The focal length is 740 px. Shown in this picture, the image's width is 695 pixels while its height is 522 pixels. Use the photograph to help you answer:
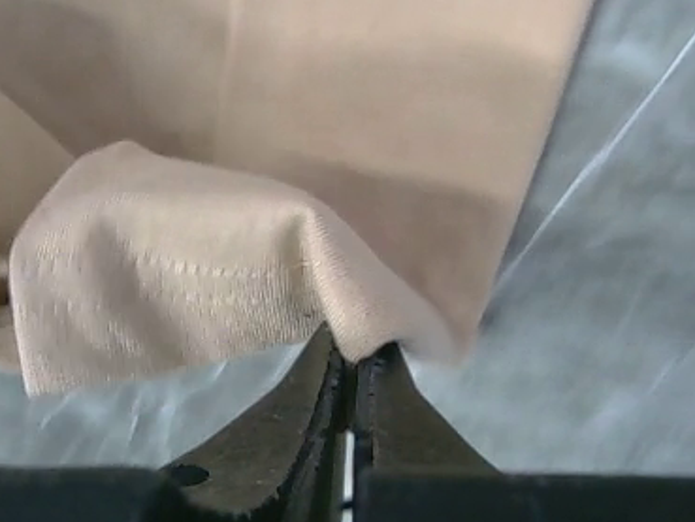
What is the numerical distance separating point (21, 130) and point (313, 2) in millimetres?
86

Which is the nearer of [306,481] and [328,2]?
[306,481]

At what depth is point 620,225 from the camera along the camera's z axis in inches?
7.96

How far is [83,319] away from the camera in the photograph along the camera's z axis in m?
0.146

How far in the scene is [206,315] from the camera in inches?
5.65

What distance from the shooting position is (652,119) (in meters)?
0.191

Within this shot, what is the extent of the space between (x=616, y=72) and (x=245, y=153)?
0.112 meters

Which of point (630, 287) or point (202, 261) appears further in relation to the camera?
point (630, 287)

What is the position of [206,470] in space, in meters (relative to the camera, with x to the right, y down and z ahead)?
(-0.014, 0.021, 0.077)

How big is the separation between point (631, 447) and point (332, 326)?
0.455 ft

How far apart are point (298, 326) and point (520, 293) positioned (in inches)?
3.95

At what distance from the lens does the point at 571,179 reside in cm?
20.3

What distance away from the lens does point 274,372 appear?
0.256 meters

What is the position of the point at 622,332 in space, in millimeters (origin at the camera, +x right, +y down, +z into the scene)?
(80, 21, 212)

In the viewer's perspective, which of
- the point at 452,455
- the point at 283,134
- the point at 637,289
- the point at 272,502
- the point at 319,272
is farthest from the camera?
the point at 283,134

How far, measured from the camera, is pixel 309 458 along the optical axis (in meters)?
0.081

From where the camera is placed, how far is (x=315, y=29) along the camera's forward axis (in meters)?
0.212

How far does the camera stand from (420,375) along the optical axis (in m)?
0.237

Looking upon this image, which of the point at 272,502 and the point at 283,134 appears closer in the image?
the point at 272,502

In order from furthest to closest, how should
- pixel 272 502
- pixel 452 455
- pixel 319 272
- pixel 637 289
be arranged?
pixel 637 289 → pixel 319 272 → pixel 452 455 → pixel 272 502

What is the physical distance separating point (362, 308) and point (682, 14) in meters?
0.121

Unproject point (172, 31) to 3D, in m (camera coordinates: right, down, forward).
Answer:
(-0.053, -0.070, 0.227)

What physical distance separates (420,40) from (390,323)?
106mm
